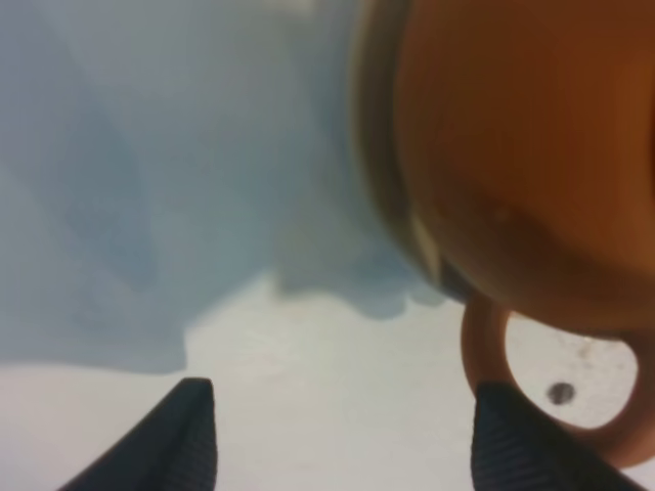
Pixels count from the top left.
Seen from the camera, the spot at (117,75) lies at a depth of 119 mm.
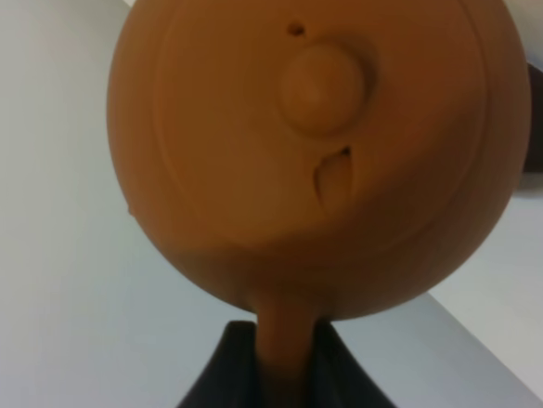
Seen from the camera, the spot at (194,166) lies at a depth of 92 mm.
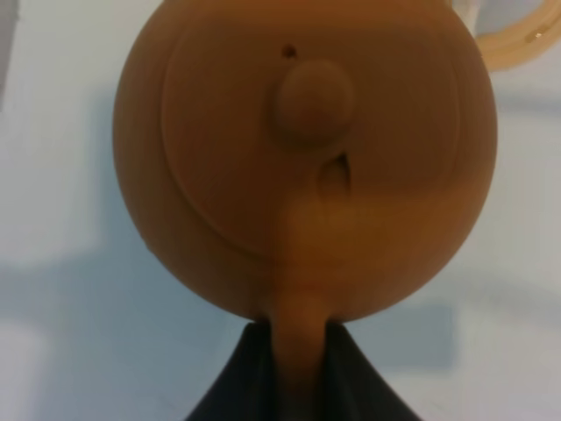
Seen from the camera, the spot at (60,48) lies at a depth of 239 mm.
